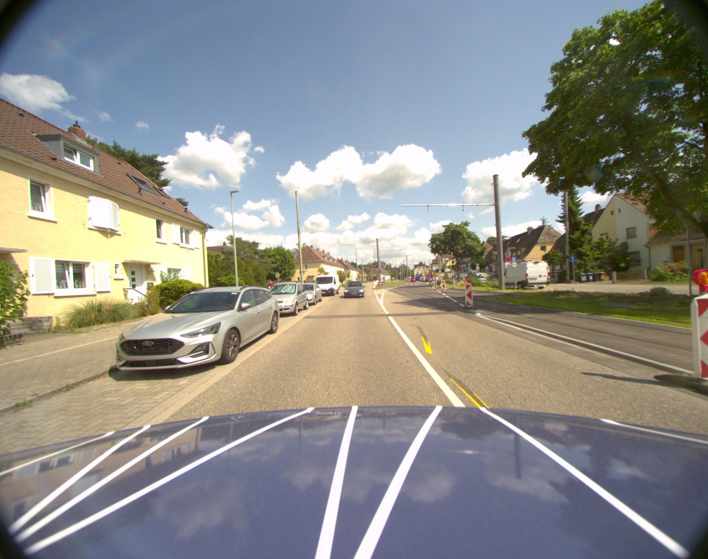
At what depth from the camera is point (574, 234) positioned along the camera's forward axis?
26.9 meters

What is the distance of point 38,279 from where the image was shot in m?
9.06

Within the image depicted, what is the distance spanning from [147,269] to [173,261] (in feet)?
6.90

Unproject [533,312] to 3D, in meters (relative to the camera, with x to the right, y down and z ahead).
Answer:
(7.75, 1.33, 10.82)

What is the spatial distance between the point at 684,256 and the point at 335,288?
31230mm

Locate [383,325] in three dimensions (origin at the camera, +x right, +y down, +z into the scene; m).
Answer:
(1.03, 1.61, 9.25)

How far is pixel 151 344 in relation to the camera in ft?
12.8

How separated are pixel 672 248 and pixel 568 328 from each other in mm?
27706

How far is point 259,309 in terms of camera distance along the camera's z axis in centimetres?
659

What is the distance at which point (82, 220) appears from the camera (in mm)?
10664

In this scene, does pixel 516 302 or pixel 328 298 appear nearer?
pixel 516 302

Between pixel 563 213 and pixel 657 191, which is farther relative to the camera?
pixel 563 213

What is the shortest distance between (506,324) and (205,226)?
66.1 feet

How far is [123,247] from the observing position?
1242 cm

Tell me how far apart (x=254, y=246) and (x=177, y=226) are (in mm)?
34221

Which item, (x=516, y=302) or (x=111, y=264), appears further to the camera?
(x=516, y=302)

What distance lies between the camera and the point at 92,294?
10.9 meters

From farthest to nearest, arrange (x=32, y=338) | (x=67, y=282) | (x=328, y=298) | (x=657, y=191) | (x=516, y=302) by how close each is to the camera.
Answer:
1. (x=328, y=298)
2. (x=516, y=302)
3. (x=657, y=191)
4. (x=67, y=282)
5. (x=32, y=338)

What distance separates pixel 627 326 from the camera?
294 inches

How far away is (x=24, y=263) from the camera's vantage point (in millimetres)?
8729

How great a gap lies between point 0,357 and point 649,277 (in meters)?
36.7

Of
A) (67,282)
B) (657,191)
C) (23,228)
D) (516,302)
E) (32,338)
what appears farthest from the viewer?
(516,302)

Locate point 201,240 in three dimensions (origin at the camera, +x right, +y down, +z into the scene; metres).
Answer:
(-11.65, -3.14, 18.81)
